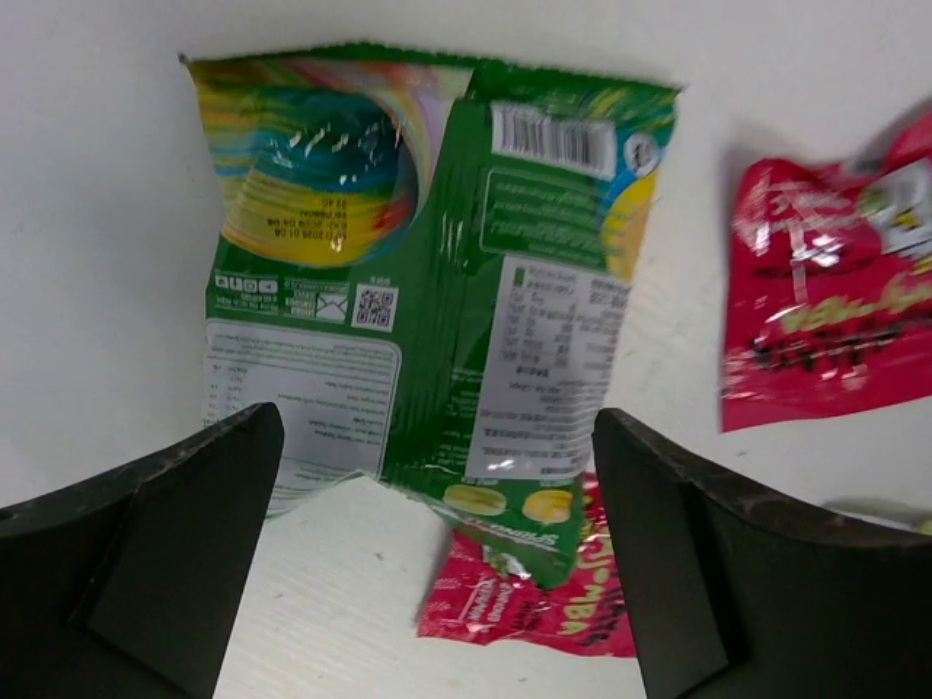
Please estimate how far the green packet at 434,214 lies ahead of the gripper tips along its pointing axis. Measure in mm. Tell me briefly.

The axial distance from the jaws to the green packet at 434,214 is 40 millimeters.

Determine whether the red foil packet at 476,605 is positioned to the right of the gripper in the frame.

yes

Range to the red foil packet at 476,605, in mm? Tell me briefly.

In camera coordinates, the red foil packet at 476,605 has a depth of 227 millimeters.

